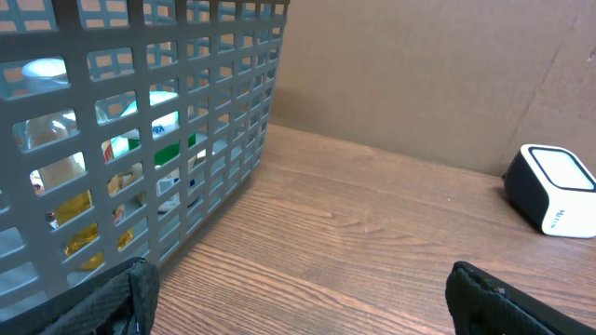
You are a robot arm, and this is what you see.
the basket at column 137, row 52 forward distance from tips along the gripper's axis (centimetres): 9.5
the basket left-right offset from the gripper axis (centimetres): 8.3 to the left
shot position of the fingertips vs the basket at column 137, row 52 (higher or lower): lower
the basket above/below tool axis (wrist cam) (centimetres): 5.8 up
